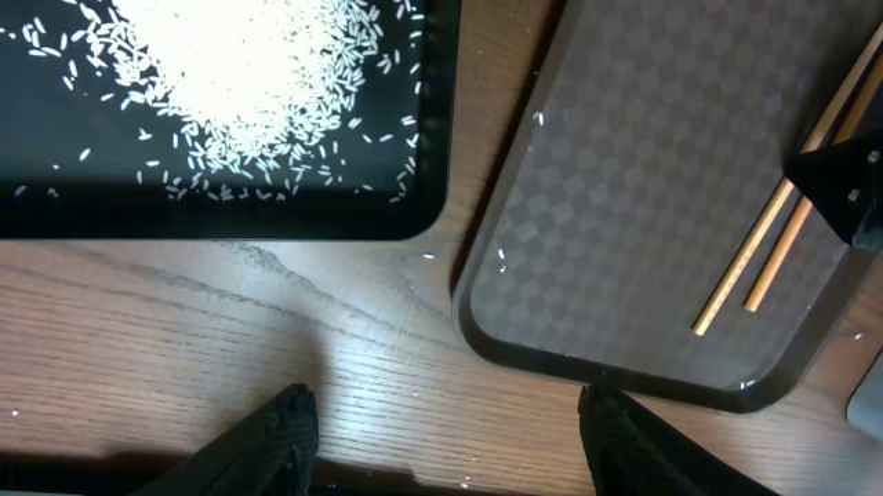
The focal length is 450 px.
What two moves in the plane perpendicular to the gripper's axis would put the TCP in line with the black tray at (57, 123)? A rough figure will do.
Go 18 cm left and 3 cm up.

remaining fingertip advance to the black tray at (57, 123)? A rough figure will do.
The black tray at (57, 123): 14 cm.

